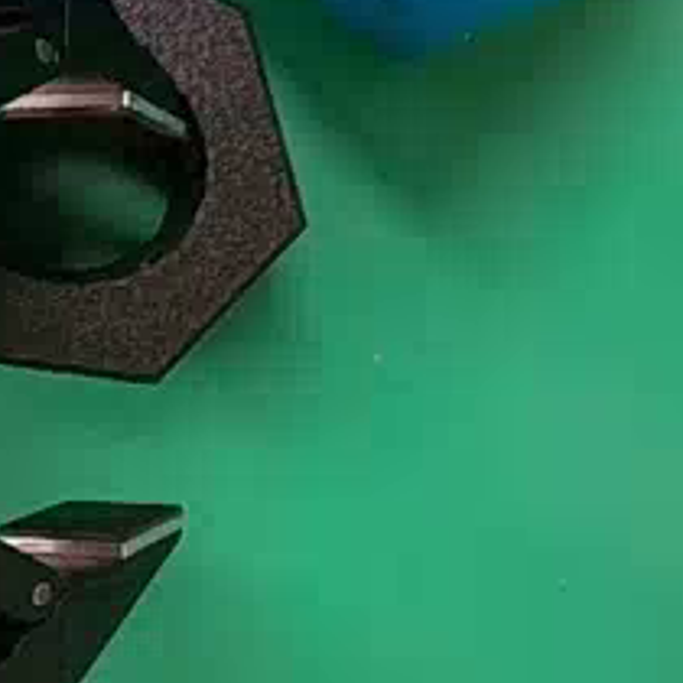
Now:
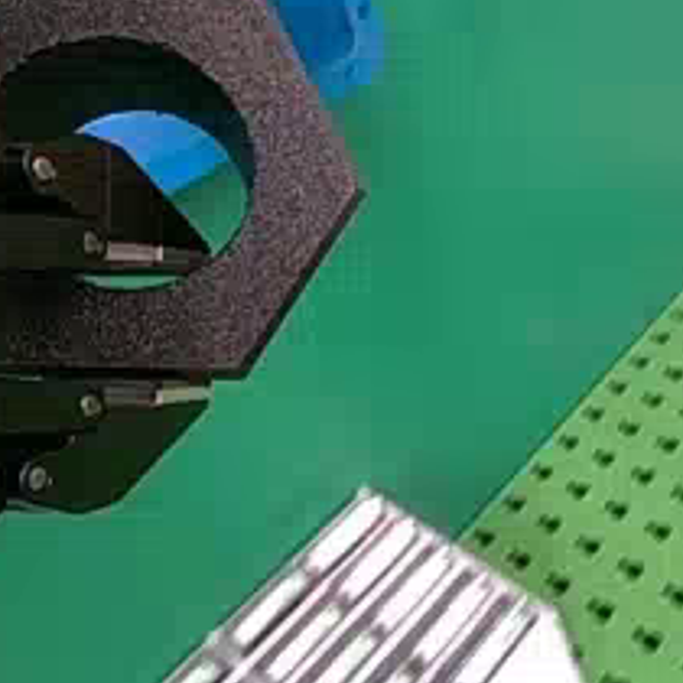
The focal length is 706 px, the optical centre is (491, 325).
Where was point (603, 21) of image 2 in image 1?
out of view
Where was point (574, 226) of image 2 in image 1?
out of view
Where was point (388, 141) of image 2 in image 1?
out of view
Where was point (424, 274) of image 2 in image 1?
out of view
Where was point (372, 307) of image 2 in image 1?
out of view
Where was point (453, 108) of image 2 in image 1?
out of view
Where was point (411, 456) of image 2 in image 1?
out of view
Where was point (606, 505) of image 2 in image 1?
out of view
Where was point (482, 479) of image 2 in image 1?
out of view
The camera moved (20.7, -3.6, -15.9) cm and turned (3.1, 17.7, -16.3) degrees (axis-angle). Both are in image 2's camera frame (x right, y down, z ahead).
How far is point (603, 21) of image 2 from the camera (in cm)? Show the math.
Match in image 1: out of view, so can't triangulate
Depth ≈ 71.4 cm
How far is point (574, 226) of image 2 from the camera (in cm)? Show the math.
Match in image 1: out of view, so can't triangulate
Depth ≈ 76.0 cm
